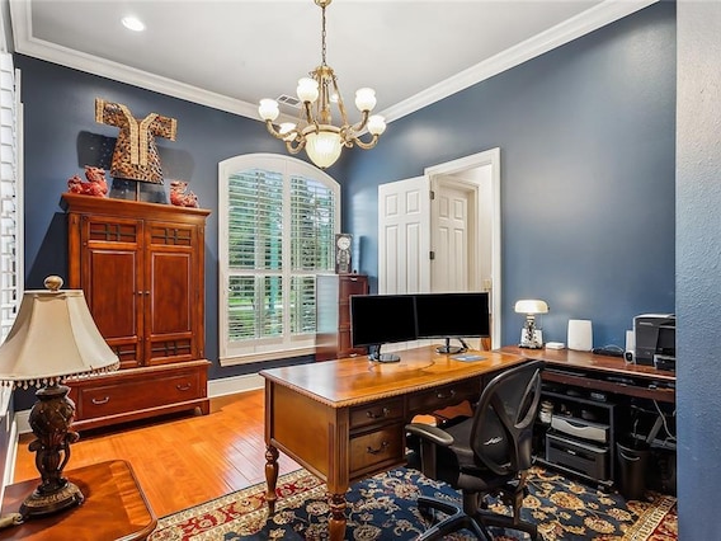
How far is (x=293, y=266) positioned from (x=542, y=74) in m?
3.32

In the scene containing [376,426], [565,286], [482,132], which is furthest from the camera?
[482,132]

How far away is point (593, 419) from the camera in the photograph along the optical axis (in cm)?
265

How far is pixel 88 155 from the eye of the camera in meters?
3.67

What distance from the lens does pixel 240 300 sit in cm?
457

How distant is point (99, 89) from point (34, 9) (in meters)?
0.81

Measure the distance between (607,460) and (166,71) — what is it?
4901 mm

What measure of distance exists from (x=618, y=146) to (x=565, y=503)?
97.6 inches

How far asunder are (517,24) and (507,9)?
0.24 meters

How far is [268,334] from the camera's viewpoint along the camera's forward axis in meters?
4.75

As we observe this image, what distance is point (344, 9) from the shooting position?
2.93 metres

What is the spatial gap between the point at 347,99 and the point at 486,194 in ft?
7.10

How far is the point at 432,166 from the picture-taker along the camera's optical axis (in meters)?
4.33

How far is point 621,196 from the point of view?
2926 millimetres

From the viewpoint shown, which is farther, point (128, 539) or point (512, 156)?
point (512, 156)

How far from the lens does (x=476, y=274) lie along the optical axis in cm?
505

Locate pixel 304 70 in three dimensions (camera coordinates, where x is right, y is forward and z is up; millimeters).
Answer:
(-552, 3819, 1947)

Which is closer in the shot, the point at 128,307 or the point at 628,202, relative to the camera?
the point at 628,202

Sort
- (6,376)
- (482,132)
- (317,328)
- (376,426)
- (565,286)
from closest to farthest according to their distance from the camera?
(6,376)
(376,426)
(565,286)
(482,132)
(317,328)

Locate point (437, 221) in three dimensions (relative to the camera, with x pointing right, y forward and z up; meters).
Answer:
(0.85, 4.39, 0.54)

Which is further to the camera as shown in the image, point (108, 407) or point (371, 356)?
point (108, 407)

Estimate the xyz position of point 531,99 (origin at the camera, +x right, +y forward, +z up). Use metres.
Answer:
(1.50, 3.48, 1.51)

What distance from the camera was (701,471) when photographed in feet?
4.14
